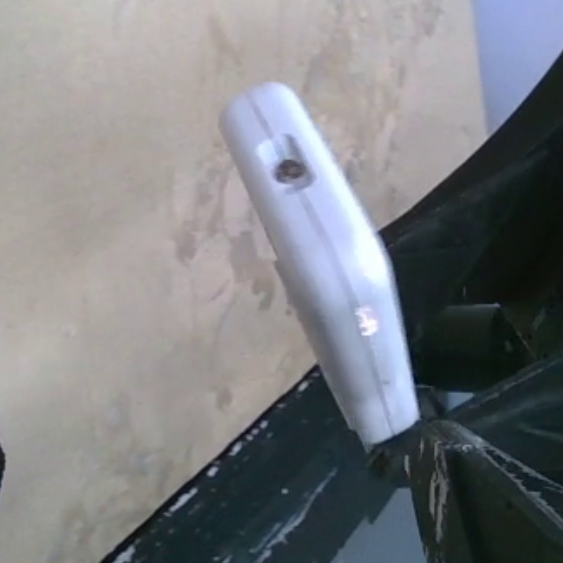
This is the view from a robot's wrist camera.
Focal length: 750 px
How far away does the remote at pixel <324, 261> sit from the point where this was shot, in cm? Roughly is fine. The depth is 13 centimeters.
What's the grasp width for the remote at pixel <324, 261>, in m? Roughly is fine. It measures about 0.02 meters.
